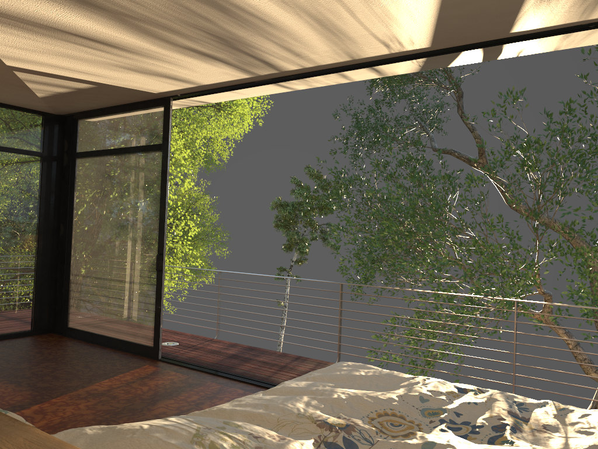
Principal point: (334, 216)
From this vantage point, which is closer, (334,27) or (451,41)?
(334,27)

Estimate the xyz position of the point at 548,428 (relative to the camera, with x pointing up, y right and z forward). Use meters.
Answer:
(-0.76, 0.76, 1.85)

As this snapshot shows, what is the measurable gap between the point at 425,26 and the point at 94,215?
4.23 m

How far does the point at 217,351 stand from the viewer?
5257 mm

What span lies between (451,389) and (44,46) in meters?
2.76

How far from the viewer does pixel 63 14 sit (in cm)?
230

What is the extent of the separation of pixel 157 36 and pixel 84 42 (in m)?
0.42

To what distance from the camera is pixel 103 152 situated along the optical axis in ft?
18.0

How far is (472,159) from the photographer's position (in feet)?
26.3

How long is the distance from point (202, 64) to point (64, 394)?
8.47ft

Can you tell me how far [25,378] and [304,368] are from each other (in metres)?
2.27

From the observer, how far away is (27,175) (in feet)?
18.5

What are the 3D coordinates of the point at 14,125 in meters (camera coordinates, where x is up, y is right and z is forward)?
(0.98, -3.43, 5.52)

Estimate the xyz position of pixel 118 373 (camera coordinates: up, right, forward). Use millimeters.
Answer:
(-1323, -1836, 4366)

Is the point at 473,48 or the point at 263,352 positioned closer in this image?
the point at 473,48

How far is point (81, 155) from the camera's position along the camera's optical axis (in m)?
5.70

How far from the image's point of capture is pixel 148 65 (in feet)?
11.4

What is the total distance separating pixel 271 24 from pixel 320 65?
3.80ft

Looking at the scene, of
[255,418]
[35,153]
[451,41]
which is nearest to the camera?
[255,418]

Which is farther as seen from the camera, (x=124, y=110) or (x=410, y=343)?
(x=410, y=343)

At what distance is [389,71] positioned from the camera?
4235 mm

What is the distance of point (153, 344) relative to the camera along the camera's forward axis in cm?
488

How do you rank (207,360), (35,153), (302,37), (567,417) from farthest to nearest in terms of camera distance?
(35,153) → (207,360) → (302,37) → (567,417)
